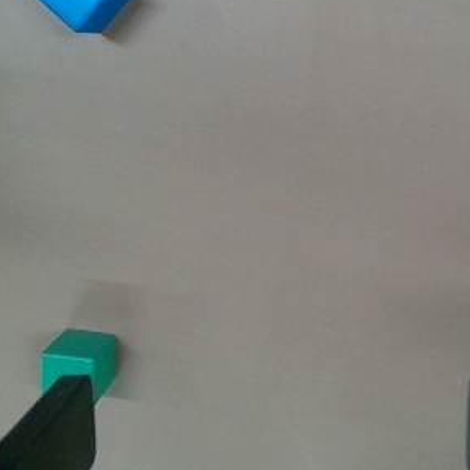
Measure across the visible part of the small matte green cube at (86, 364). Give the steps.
True size ≈ 6.9 cm
Endpoints: (41, 359), (116, 368)
Apparent size = √((116 - 41)² + (368 - 359)²) = 76 px
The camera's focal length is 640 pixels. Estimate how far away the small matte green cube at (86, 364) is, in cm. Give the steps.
Depth = focal length × true size / apparent size = 640 × 6.9 / 76 = 58.1 cm
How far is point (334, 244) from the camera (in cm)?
57.9
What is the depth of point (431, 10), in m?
0.54
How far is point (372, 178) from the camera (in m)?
0.56
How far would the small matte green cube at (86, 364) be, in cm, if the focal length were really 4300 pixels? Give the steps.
Depth = focal length × true size / apparent size = 4300 × 6.9 / 76 = 390.4 cm
